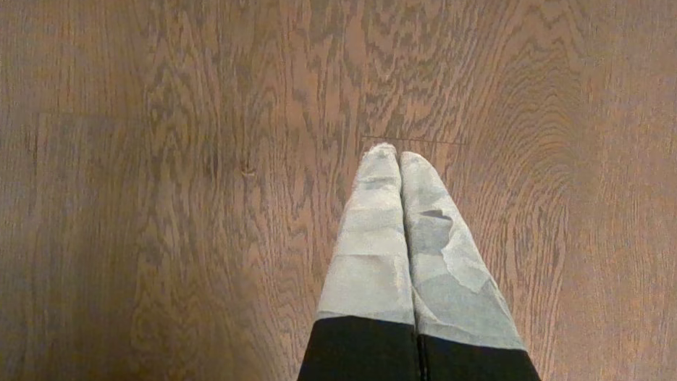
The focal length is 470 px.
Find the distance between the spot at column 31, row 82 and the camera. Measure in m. around 0.568 meters
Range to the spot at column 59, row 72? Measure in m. around 0.567 meters
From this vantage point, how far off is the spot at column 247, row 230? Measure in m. around 0.575 meters
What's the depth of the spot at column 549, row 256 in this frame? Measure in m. around 0.573 meters
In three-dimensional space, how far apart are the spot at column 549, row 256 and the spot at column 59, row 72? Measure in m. around 0.637 meters
